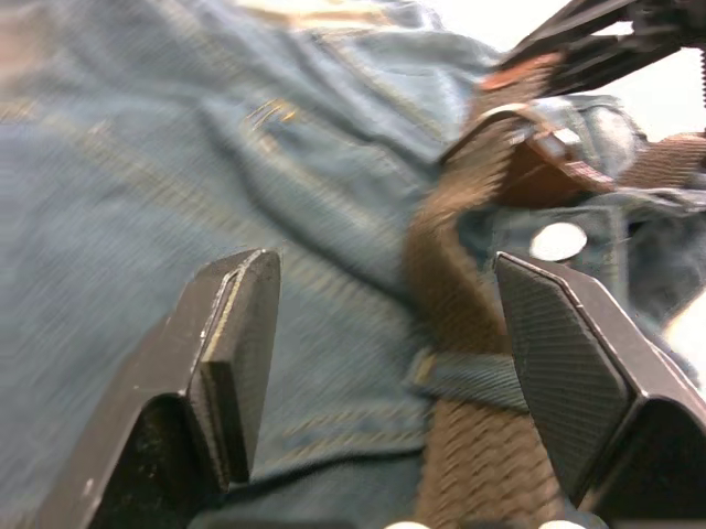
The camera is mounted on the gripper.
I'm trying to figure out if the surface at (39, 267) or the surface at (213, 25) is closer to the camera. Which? The surface at (39, 267).
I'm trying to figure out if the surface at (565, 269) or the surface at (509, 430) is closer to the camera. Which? The surface at (565, 269).
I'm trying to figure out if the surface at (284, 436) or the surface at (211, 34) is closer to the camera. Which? The surface at (284, 436).
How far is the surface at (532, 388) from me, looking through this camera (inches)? 3 in.
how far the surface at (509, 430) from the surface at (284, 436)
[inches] 2 in.
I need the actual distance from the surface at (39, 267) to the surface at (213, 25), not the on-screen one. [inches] 7 in.
